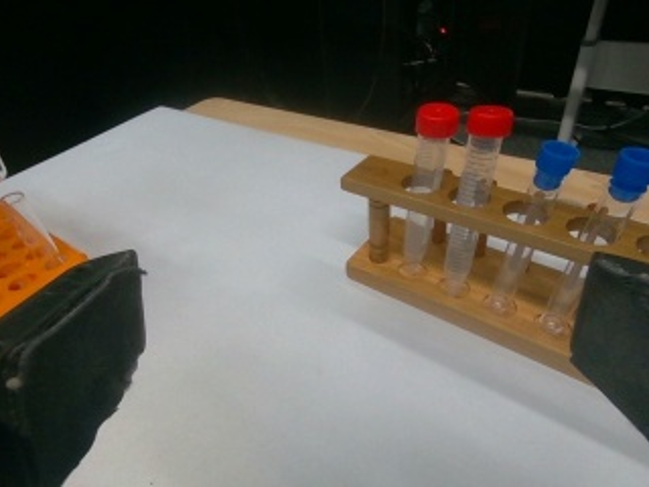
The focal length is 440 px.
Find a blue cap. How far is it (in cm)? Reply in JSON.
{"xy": [558, 157], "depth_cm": 19.6}
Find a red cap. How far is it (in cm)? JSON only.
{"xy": [437, 114], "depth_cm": 22.1}
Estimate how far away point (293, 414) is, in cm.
24.4
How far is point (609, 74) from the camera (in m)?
1.413
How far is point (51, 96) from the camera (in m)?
1.078
